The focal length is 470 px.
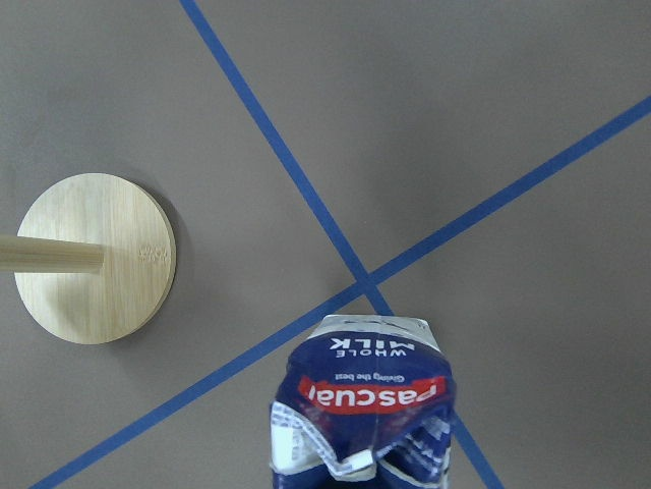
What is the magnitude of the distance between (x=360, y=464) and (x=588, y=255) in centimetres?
25.5

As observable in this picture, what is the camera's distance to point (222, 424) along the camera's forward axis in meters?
0.347

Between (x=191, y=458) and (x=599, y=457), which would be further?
(x=191, y=458)

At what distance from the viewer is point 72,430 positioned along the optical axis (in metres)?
0.360

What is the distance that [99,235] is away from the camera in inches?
13.78

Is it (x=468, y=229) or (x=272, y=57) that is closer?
(x=468, y=229)

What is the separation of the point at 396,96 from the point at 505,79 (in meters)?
0.077

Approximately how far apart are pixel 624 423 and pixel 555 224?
140mm

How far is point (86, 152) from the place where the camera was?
369 millimetres

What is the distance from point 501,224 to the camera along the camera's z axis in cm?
33.0

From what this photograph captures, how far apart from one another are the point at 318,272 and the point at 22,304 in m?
0.235

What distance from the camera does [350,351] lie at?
205 millimetres

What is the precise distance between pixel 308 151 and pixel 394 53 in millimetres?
94

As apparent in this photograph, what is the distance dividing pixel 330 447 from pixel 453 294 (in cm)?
21.0

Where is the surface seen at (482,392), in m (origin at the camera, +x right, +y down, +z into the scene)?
(0.108, 0.100, 0.327)

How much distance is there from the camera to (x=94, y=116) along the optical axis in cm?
37.0

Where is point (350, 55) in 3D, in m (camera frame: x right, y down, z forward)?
(0.018, -0.141, 0.347)

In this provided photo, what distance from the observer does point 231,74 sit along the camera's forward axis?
1.173ft

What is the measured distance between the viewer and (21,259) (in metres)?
0.271

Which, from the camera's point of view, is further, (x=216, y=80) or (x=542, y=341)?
(x=216, y=80)

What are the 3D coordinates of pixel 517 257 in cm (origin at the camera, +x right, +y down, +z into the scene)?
(13.2, 0.7, 32.8)
